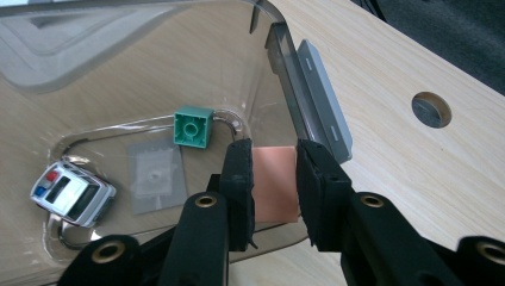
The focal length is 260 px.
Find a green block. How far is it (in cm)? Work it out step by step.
Location: (194, 126)
Edges: (188, 145), (194, 107)
Span in pixels = sqrt((194 - 188)**2 + (145 - 107)**2) = 38 px
Physical span ~ 3.7 cm
Distance from the camera = focal length * physical span / span in pixels = 260 * 3.7 / 38 = 25.3 cm
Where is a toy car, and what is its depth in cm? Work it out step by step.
Location: (73, 194)
Edges: (60, 215), (85, 171)
Span in pixels = sqrt((85 - 60)**2 + (215 - 171)**2) = 51 px
Physical span ~ 3.9 cm
Distance from the camera = focal length * physical span / span in pixels = 260 * 3.9 / 51 = 19.9 cm
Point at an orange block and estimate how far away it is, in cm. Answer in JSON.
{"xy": [275, 185], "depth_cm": 10.8}
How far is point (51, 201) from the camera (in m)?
0.20
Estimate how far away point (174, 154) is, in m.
0.26
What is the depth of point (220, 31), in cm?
32.4
